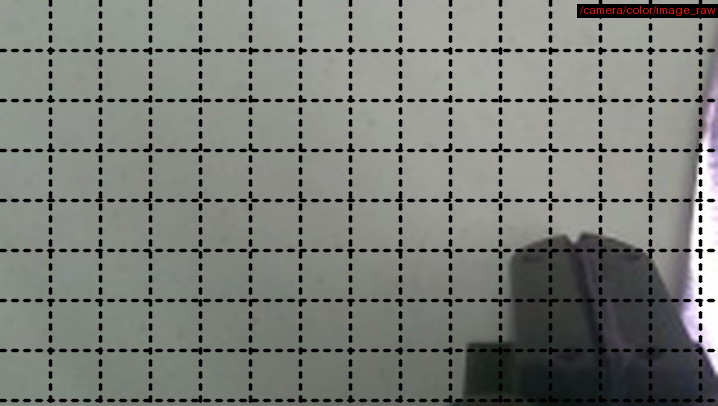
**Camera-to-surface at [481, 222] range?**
around 11.4 cm

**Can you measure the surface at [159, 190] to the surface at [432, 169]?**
around 4.4 cm

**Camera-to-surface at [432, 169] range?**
around 11.8 cm

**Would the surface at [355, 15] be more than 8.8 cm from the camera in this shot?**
yep

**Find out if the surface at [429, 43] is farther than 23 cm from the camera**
nope

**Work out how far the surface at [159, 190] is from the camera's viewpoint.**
around 12.9 cm

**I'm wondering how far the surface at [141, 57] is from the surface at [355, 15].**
around 3.6 cm

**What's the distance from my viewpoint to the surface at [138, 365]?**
around 12.4 cm

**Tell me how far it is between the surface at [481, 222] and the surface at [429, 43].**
around 3.0 cm

